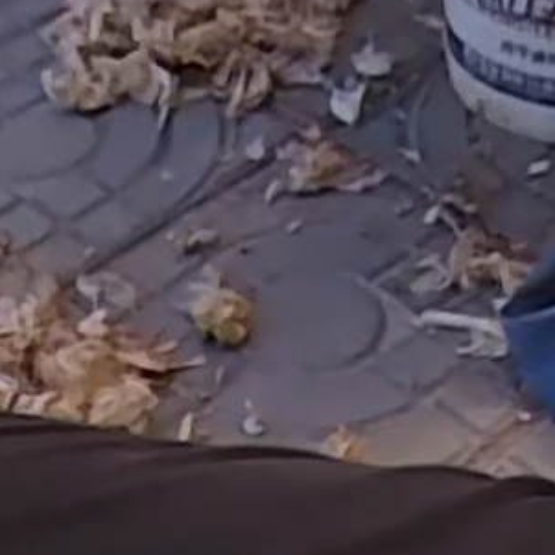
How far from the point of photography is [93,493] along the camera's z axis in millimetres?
285

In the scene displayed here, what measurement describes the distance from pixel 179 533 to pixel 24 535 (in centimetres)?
3.4

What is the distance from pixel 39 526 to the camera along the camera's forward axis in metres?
0.275

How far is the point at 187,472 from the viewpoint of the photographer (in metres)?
0.298

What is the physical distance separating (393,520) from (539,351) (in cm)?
49.9

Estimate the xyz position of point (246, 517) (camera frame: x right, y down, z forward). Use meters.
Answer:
(-0.007, 0.054, 0.291)

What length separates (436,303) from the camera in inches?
32.85

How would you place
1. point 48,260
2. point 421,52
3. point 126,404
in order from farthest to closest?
1. point 421,52
2. point 48,260
3. point 126,404

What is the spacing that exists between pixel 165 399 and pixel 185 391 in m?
0.015

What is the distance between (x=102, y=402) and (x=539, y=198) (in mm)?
345

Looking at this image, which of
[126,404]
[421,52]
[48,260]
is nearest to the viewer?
[126,404]

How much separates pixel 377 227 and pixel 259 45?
0.630 ft

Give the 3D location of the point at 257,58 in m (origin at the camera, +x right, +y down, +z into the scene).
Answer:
(-0.015, -0.162, 0.985)

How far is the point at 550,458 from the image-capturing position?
753 mm

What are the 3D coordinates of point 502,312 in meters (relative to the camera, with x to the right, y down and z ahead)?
(0.136, 0.021, 0.784)

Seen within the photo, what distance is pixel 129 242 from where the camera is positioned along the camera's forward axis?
0.895 meters

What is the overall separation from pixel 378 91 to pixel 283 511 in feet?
2.321

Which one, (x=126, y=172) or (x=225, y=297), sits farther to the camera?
(x=126, y=172)

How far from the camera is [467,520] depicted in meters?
0.300

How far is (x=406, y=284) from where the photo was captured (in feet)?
2.775

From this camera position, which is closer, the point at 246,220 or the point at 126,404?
the point at 126,404

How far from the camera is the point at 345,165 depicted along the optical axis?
0.911 metres

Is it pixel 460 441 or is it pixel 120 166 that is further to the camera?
pixel 120 166
